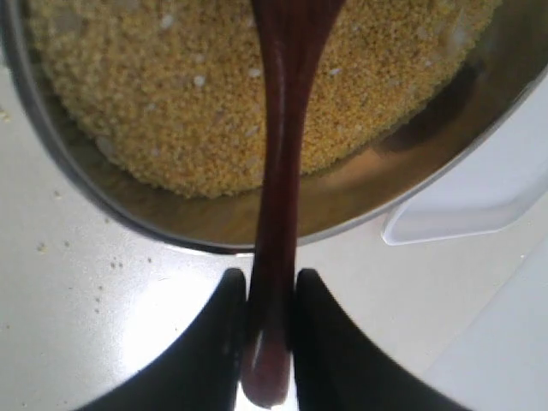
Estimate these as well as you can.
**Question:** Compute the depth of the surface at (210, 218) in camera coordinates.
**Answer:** 12.2 cm.

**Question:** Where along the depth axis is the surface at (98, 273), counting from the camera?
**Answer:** 20.1 cm.

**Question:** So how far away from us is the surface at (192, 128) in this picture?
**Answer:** 10.6 cm.

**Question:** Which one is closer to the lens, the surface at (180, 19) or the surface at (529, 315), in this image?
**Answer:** The surface at (180, 19).

